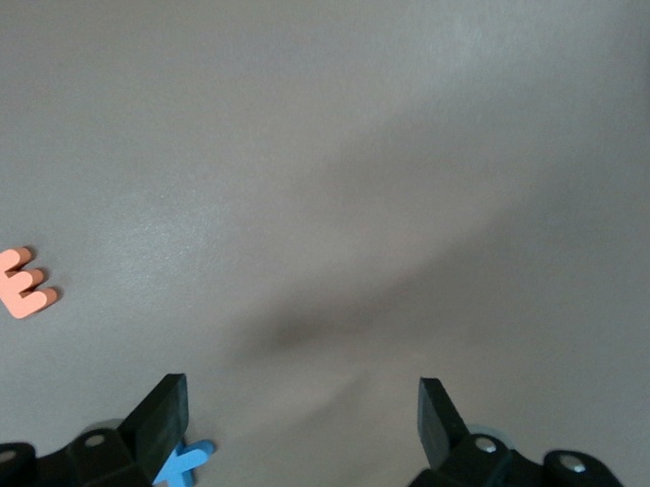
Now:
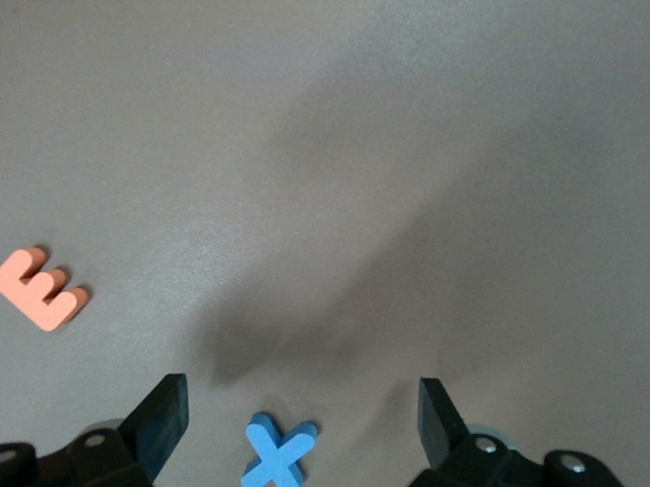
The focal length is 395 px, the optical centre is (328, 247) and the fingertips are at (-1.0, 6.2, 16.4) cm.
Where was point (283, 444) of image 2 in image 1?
[182, 455]
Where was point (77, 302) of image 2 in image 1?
[47, 300]
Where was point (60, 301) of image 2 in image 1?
[33, 297]
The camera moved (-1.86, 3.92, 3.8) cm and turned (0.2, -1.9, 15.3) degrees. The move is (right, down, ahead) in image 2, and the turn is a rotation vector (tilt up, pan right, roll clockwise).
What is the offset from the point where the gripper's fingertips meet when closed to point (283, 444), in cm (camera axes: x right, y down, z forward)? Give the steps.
In image 1: (182, 455)
Lens distortion: small
With the camera's turn undone = (182, 455) rotated by (-0.2, 1.9, -15.3) degrees = (256, 484)
Parallax in y = 484 − 444 = 40 px
Pixels from centre = 484 − 247 = 237 px
Depth = (focal length × move down − pixels from centre × move ahead) ÷ parallax = (395 × 3.92 − 237 × 3.8) ÷ 40 = (1548.4 − 900.6) ÷ 40 = 647.8 ÷ 40 = 16.2 cm
Right of the camera = (x − centre x) × depth ÷ focal length = (283 − 328) × 16.2 ÷ 395 = -1.8 cm
Down from the camera = (y − centre y) × depth ÷ focal length = (444 − 247) × 16.2 ÷ 395 = 8.1 cm
Offset = (right, down, depth) − fingertips = (-1.8, 8.1, 16.2) − (-1.0, 6.2, 16.4) = (-0.8, 1.9, -0.2) cm
Between the fingers? no
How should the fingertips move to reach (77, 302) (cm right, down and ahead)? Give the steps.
In image 1: (47, 300)
Lens distortion: small
With the camera's turn undone = (47, 300) rotated by (-0.2, 1.9, -15.3) degrees = (89, 369)
Parallax in y = 369 − 302 = 67 px
Pixels from centre = 369 − 247 = 122 px
Depth = (focal length × move down − pixels from centre × move ahead) ÷ parallax = (395 × 3.92 − 122 × 3.8) ÷ 67 = (1548.4 − 463.6) ÷ 67 = 1084.8 ÷ 67 = 16.2 cm
Right of the camera = (x − centre x) × depth ÷ focal length = (77 − 328) × 16.2 ÷ 395 = -10.3 cm
Down from the camera = (y − centre y) × depth ÷ focal length = (302 − 247) × 16.2 ÷ 395 = 2.3 cm
Offset = (right, down, depth) − fingertips = (-10.3, 2.3, 16.2) − (-1.0, 6.2, 16.4) = (-9.3, -3.9, -0.2) cm
Between the fingers? no
